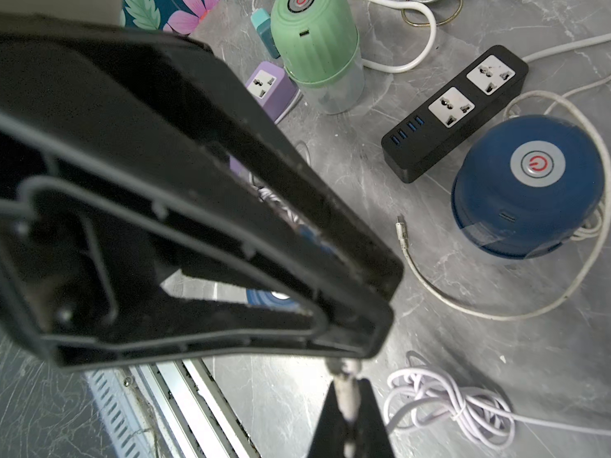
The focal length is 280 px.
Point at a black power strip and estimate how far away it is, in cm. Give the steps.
Location: (470, 99)
Edges: (437, 90), (473, 133)
Span in the image = √((473 - 437)² + (133 - 90)²) = 56 px
True span ≈ 5.7 cm
Distance from the camera = focal length × true span / span in the image = 280 × 5.7 / 56 = 28.5 cm
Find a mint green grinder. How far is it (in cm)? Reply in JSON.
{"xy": [314, 29], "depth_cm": 25.9}
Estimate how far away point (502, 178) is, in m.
0.174
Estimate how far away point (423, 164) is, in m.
0.295
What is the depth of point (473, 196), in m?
0.185
